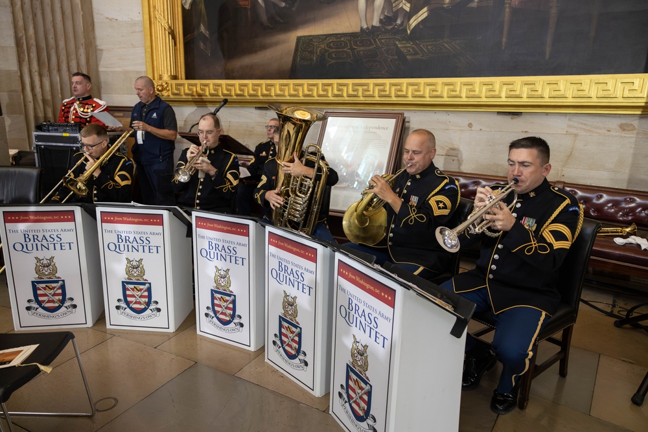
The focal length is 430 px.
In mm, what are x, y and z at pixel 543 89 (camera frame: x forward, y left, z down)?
(4391, -2225, -1288)

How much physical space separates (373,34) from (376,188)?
10.6ft

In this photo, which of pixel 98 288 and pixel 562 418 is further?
pixel 98 288

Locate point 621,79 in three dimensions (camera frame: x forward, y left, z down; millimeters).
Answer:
(4027, -2770, -1272)

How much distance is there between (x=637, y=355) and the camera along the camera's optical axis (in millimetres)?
3098

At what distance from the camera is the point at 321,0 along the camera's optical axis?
5.55 meters

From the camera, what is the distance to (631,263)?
351 centimetres

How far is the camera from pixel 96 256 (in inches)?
127

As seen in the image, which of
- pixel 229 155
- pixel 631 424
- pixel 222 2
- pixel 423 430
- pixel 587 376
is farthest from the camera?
pixel 222 2

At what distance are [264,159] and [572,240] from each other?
3.64 meters

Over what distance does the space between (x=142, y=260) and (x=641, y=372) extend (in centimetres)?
348

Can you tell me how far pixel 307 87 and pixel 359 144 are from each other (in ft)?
3.70

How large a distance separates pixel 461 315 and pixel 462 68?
3.91 metres

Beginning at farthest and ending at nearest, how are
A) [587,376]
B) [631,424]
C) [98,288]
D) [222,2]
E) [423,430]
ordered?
[222,2] → [98,288] → [587,376] → [631,424] → [423,430]

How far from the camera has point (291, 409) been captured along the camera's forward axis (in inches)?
94.3

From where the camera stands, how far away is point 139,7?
6.82 meters

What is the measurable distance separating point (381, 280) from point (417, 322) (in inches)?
8.6

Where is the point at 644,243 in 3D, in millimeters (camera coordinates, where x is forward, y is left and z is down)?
(3572, -2644, 230)

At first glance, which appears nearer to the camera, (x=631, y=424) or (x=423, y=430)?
(x=423, y=430)

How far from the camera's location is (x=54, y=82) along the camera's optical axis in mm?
7000

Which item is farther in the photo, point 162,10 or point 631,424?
point 162,10

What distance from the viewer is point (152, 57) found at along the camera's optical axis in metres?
6.78

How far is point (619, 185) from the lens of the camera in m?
4.32
